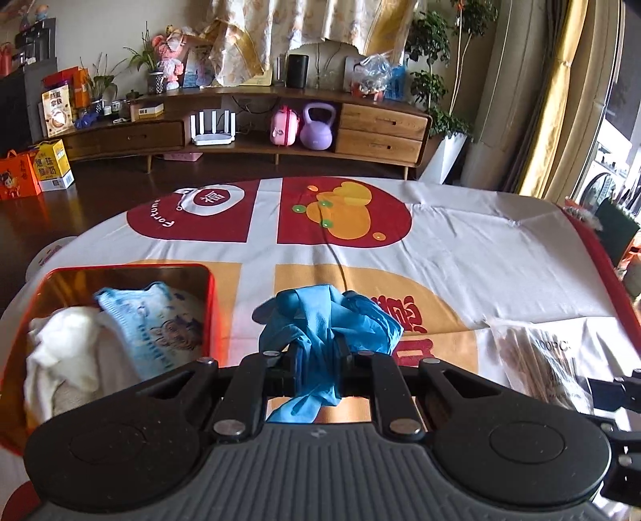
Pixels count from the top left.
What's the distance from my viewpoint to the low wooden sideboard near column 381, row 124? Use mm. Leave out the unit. 1480
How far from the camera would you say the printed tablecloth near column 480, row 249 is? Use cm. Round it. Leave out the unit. 44
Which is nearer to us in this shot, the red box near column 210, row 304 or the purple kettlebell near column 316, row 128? red box
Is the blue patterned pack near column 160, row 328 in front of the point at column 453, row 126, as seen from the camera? yes
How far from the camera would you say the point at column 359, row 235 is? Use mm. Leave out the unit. 418
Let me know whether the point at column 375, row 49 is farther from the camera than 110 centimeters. yes
